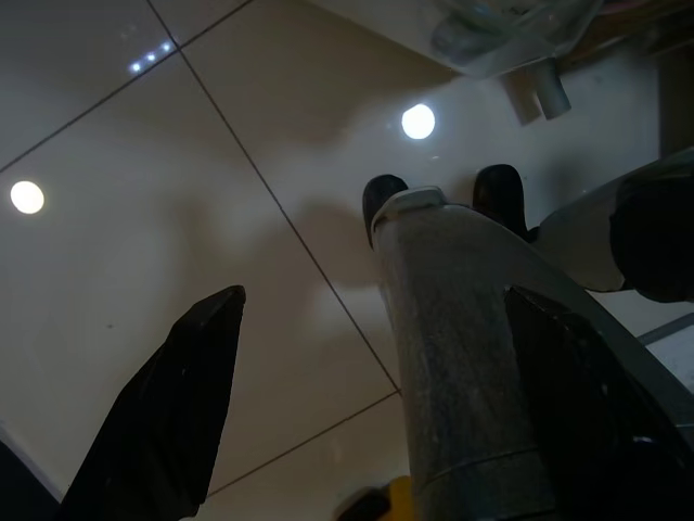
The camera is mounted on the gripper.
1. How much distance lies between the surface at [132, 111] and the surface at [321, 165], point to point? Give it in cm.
approximately 25.3 cm
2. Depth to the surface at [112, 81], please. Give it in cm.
approximately 54.7 cm
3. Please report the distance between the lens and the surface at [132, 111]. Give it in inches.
approximately 21.9 in
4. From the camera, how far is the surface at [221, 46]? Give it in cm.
approximately 54.8 cm
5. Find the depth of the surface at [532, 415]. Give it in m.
approximately 0.094 m
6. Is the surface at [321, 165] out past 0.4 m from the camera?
yes
